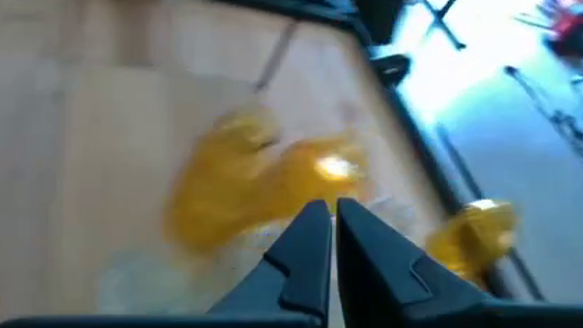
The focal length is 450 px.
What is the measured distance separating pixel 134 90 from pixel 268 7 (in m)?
0.351

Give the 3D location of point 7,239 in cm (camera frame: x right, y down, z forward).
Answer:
(-21.1, 5.6, 33.6)

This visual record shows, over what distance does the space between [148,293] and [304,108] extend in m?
0.339

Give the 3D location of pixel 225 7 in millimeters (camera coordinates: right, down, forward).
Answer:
(-99, -233, 666)

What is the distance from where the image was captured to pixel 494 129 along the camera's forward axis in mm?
2641

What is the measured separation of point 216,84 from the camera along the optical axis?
18.64 inches

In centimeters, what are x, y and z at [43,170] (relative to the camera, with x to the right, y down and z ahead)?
(-21.1, 0.6, 38.3)

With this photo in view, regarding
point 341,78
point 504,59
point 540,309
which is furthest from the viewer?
point 504,59

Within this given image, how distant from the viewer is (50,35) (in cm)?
48.5

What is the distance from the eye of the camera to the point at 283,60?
0.638 metres

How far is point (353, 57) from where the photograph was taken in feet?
2.381

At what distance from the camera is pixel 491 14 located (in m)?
3.909

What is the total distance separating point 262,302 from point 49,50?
0.499 meters

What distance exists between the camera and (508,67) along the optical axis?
131.96 inches

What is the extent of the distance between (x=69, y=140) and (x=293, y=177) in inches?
7.19

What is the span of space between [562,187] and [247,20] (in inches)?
95.55

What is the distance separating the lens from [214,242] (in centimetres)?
33.3

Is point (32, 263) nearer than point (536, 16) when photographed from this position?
Yes

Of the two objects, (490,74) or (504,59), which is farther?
(504,59)

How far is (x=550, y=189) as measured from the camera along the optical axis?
2434 mm

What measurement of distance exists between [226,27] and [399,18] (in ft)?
1.537

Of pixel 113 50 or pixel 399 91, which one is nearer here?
pixel 113 50

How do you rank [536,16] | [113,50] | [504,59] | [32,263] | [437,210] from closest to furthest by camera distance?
[32,263] < [113,50] < [437,210] < [504,59] < [536,16]
